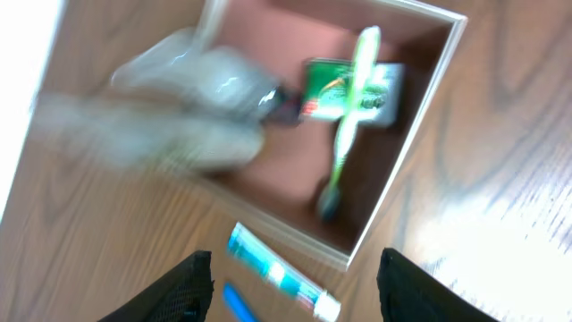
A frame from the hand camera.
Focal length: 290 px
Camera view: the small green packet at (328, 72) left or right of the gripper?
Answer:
The answer is right.
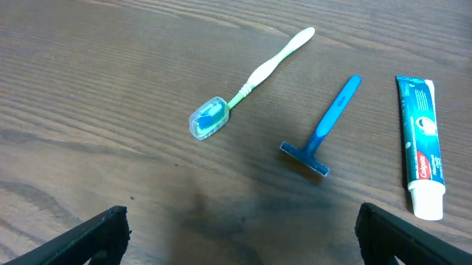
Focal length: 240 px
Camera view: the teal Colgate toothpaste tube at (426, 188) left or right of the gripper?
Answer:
The answer is right.
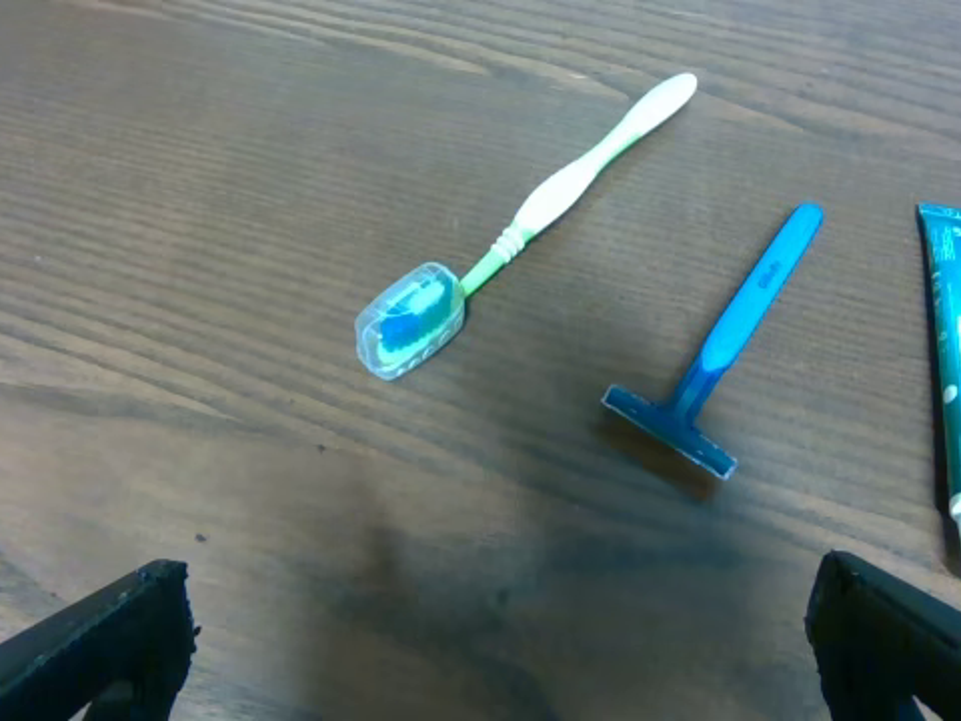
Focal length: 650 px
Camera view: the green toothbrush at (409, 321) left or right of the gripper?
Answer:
The answer is left.
